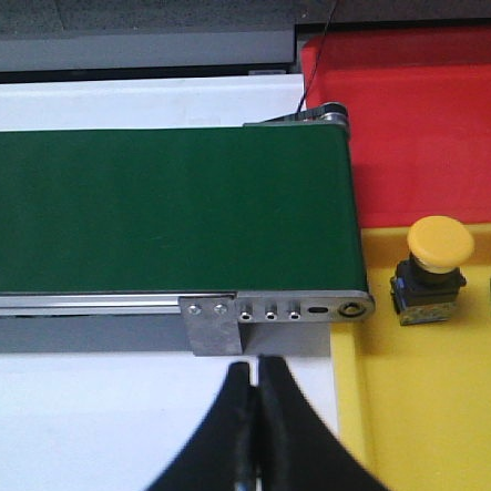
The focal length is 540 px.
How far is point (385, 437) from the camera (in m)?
0.33
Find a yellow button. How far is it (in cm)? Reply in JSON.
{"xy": [439, 241], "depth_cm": 32.1}
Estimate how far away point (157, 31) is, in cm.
53.0
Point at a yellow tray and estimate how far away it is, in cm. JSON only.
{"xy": [476, 412], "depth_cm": 33.3}
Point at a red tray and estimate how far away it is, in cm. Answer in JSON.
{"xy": [481, 122], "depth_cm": 50.3}
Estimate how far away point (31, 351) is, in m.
0.38
